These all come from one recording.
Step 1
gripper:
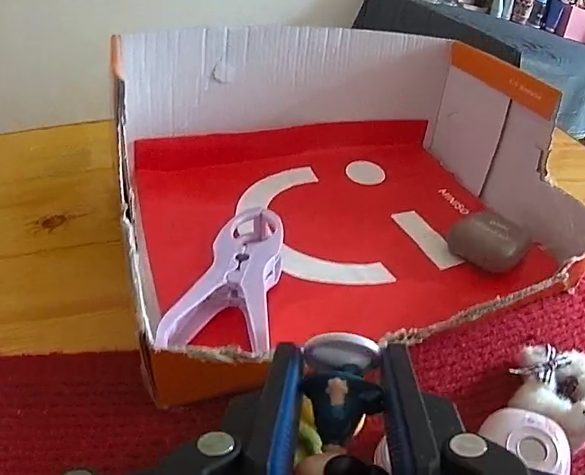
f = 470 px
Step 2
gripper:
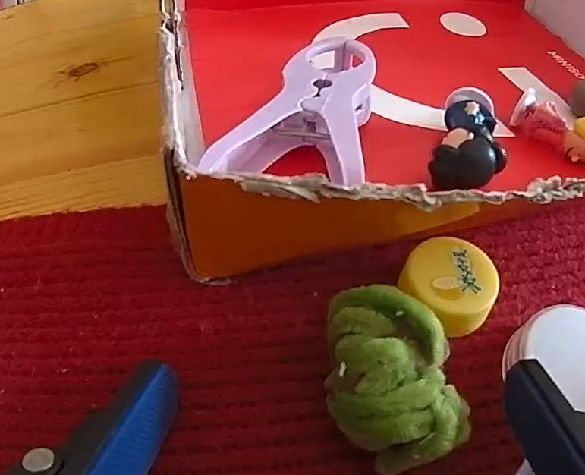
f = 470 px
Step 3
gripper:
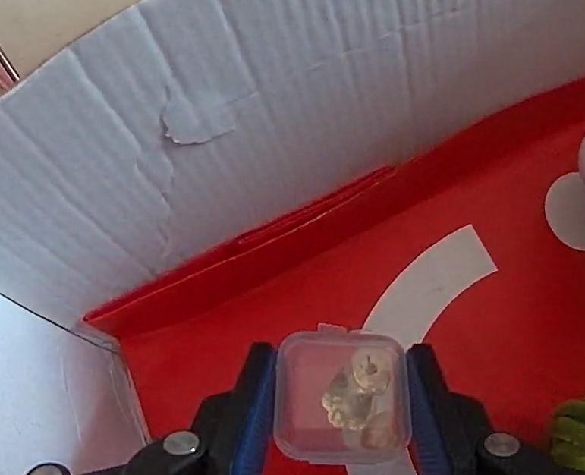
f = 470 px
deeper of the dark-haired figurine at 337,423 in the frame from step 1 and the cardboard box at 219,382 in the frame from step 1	the cardboard box
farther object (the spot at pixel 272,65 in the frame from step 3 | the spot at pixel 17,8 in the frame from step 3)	the spot at pixel 17,8 in the frame from step 3
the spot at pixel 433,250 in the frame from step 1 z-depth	11.7 inches
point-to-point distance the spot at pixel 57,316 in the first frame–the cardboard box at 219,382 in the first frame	4.4 inches
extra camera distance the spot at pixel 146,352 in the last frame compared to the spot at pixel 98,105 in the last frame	2.7 inches
